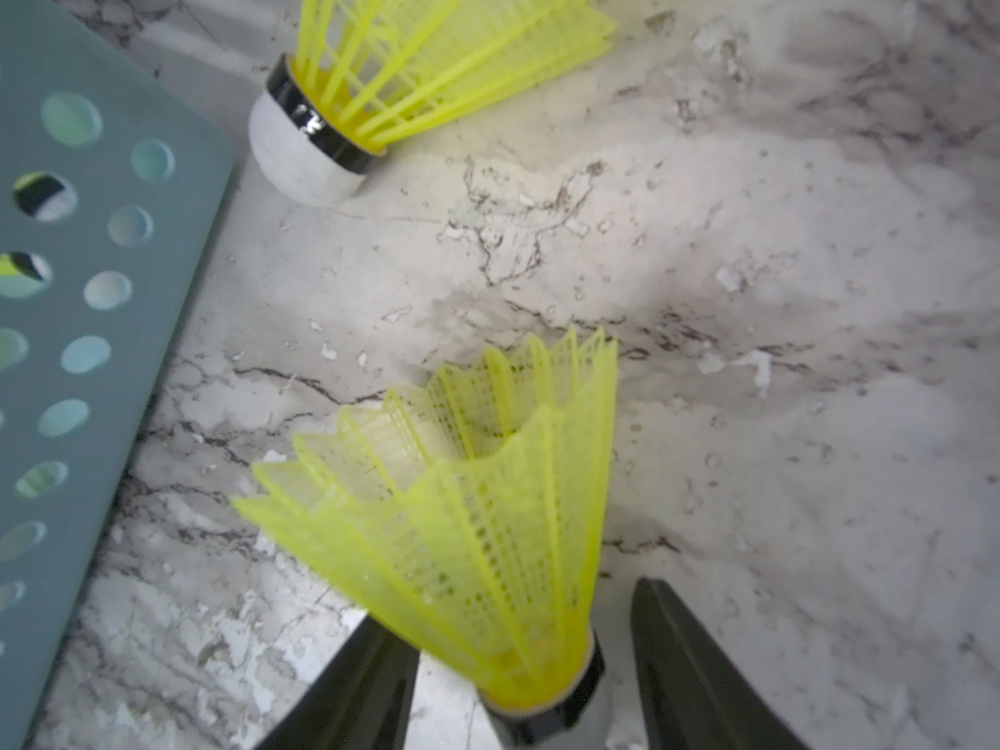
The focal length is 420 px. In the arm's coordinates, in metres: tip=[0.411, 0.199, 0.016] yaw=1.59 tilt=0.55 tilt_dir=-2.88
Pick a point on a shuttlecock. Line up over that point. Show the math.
Shuttlecock: pixel (396, 64)
Going straight down, the gripper lands at: (522, 594)
Gap right in the picture ≈ -0.020 m
Gap up in the picture ≈ 0.103 m
Picture right, in the arm's axes = (cos(yaw), sin(yaw)) = (cos(1.59), sin(1.59)) = (-0.019, 1.000)
Picture up, in the arm's axes = (-sin(yaw), cos(yaw)) = (-1.000, -0.019)
Move = gap right × picture right + gap up × picture up = -0.020 × (-0.019, 1.000) + 0.103 × (-1.000, -0.019) = (-0.103, -0.022) m
New position = tip + move = (0.411, 0.199) + (-0.103, -0.022) = (0.308, 0.177) m
Length of the move = √((-0.103)² + (-0.022)²) = 0.105 m
Lined up to begin with (within 0.02 m)? 0.105 ≥ 0.02, so no
